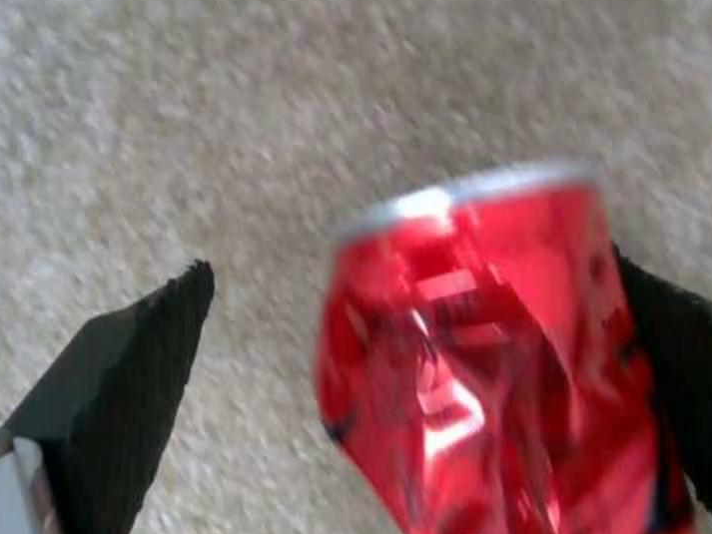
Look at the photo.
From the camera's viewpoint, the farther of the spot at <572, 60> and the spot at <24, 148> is the spot at <24, 148>.
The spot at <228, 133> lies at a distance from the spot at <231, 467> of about 73 mm.
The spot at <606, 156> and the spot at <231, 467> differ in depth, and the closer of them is the spot at <606, 156>.
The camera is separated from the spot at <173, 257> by 141 mm.
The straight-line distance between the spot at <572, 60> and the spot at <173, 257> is 112 mm.
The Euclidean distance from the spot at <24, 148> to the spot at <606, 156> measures 160 mm.
